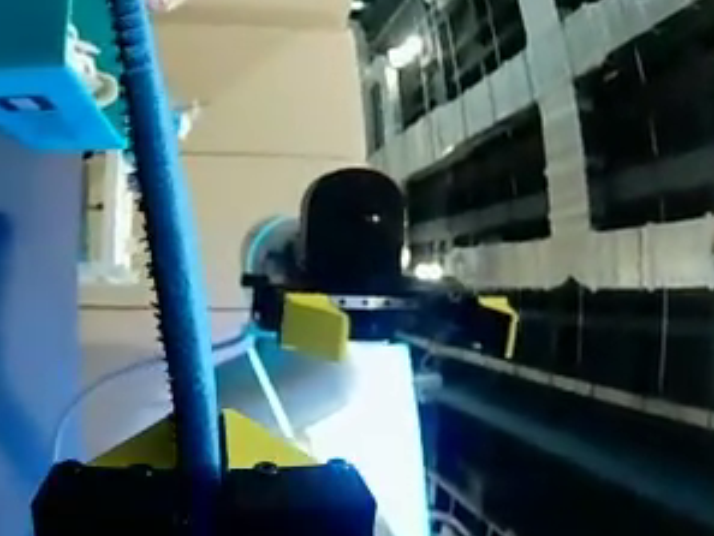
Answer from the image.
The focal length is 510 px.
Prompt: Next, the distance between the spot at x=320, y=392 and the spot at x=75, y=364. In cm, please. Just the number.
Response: 67.9

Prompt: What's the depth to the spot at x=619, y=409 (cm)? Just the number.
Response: 402.3

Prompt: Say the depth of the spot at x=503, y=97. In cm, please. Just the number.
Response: 523.4

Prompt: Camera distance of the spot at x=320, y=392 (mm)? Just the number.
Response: 471

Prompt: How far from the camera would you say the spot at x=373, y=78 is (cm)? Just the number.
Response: 701.5

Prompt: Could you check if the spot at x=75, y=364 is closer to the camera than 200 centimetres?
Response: yes

